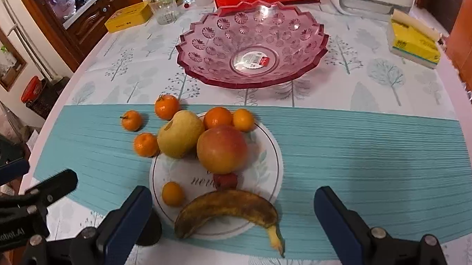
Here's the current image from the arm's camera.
How far is the teal striped placemat at (399, 170) away from the yellow box at (134, 15)? Round it. Reply in plain English.

They're about 82 cm apart.

For this photo, is the teal striped placemat or the yellow box at (134, 15) closer to the camera? Reply in plain English.

the teal striped placemat

What's the distance to the large red-yellow apple from the camera position? Round it. Reply in plain English.

It's about 26 cm away.

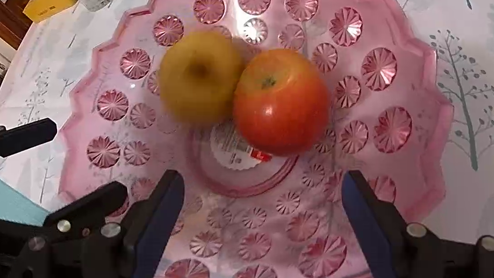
How far is the red apple at (280, 96) away from the yellow apple-like fruit at (199, 72)? Round it. Reply in plain English.

They're about 6 cm apart.

For this photo, is the yellow apple-like fruit or the red apple closer to the camera? Reply in plain English.

the red apple

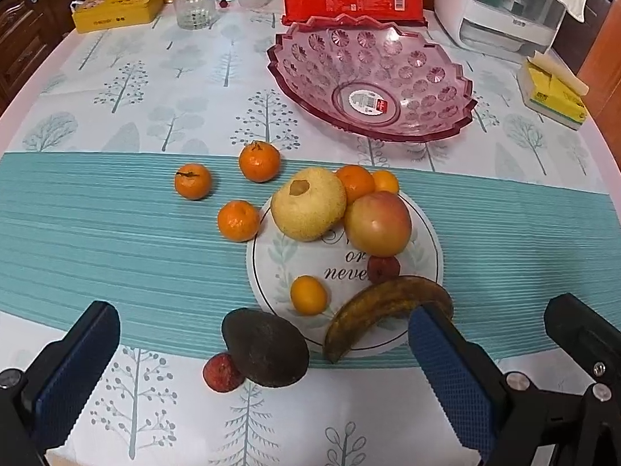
How far is the white label at (364, 102) away from the smaller mandarin at (383, 178)? Round it. Reply in plain English.

They're about 16 cm apart.

For this photo, is the white label at (364, 102) or the small red fruit at (222, 376) closer to the camera? Reply in plain English.

the small red fruit

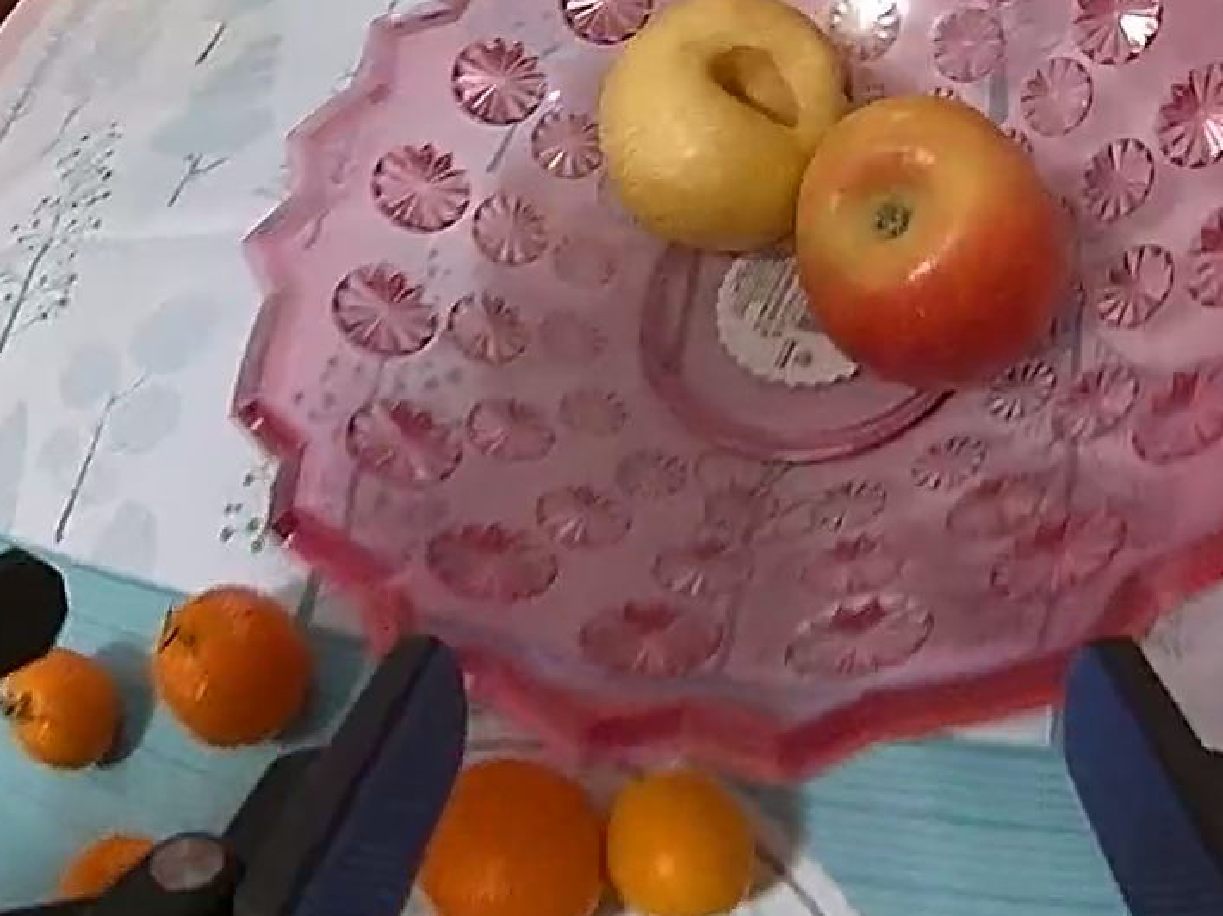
How far is the yellow apple-like fruit at (717, 107) away from the red apple at (927, 224)? Round it. Reply in plain English.

They're about 6 cm apart.

